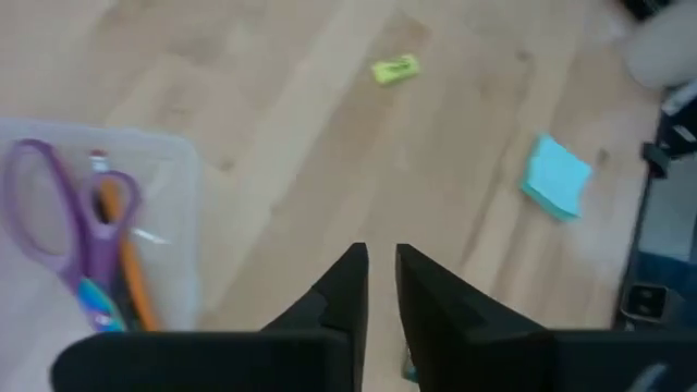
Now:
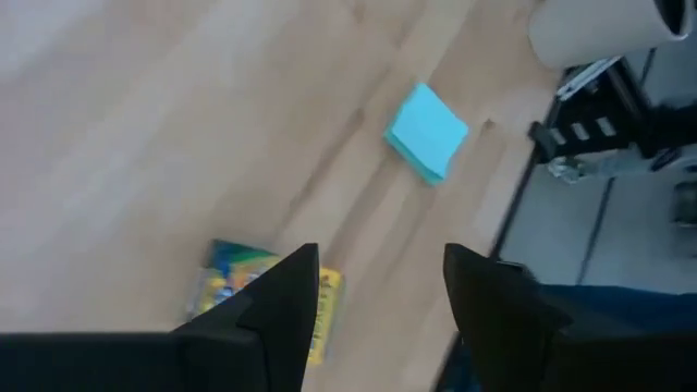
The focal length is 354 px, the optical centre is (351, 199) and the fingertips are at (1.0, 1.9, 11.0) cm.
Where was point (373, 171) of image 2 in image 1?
[516, 218]
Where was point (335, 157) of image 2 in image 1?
[486, 213]
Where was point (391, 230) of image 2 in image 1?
[538, 267]
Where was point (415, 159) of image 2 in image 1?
[550, 203]
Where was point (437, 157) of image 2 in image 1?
[567, 198]
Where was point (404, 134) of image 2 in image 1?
[538, 184]
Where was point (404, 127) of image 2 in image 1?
[538, 178]
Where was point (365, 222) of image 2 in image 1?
[516, 265]
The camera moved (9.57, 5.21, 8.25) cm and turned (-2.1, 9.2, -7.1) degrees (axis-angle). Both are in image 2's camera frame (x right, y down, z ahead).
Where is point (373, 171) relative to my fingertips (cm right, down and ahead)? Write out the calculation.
Same point in image 1: (516, 218)
Lens distortion: small
Without the rotation = (516, 218) rotated by (2.1, -9.2, 7.1) degrees = (448, 220)
Shift in x = 448 - 373 = 75 px
Pixels from centre = 448 - 351 = 97 px
Depth = (focal length × move right - pixels from centre × move ahead) / shift = (354 × 9.57 - 97 × 8.25) / 75 = (3387.78 - 800.25) / 75 = 2587.53 / 75 = 34.5 cm
Right of the camera = (x - centre x) × depth / focal length = (373 - 351) × 34.5 / 354 = 2.1 cm
Down from the camera = (y - centre y) × depth / focal length = (171 - 199) × 34.5 / 354 = -2.7 cm
From the fingertips = (right, down, depth) - fingertips = (2.1, -2.7, 34.5) - (1.0, 1.9, 11.0) = (1.1, -4.6, 23.5) cm
If I closed now, would that point be between the fingertips? no
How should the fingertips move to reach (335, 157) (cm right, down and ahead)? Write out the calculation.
Same point in image 1: (486, 213)
Lens distortion: small
Without the rotation = (486, 213) rotated by (2.1, -9.2, 7.1) degrees = (422, 212)
Shift in x = 422 - 335 = 87 px
Pixels from centre = 422 - 351 = 71 px
Depth = (focal length × move right - pixels from centre × move ahead) / shift = (354 × 9.57 - 71 × 8.25) / 87 = (3387.78 - 585.75) / 87 = 2802.03 / 87 = 32.2 cm
Right of the camera = (x - centre x) × depth / focal length = (335 - 351) × 32.2 / 354 = -1.5 cm
Down from the camera = (y - centre y) × depth / focal length = (157 - 199) × 32.2 / 354 = -3.8 cm
From the fingertips = (right, down, depth) - fingertips = (-1.5, -3.8, 32.2) - (1.0, 1.9, 11.0) = (-2.5, -5.7, 21.2) cm
If I closed now, would that point be between the fingertips? no
